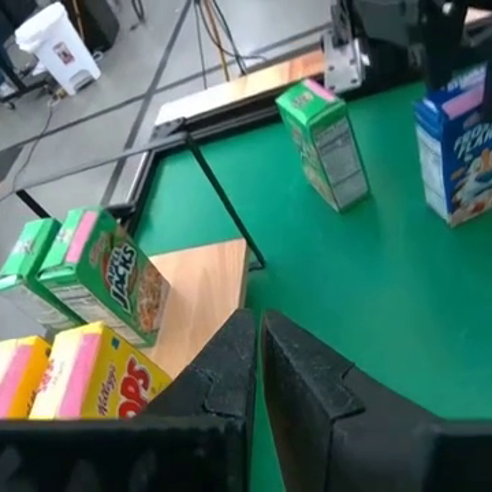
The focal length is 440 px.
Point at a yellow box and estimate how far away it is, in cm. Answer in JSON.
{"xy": [2, 401], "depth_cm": 27.4}
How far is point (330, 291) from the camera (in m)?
0.42
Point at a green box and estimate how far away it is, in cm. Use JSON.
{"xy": [312, 108], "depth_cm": 40.6}
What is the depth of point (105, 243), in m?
0.38
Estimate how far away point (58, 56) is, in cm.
359.2
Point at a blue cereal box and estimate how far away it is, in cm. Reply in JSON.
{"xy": [473, 149], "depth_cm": 34.4}
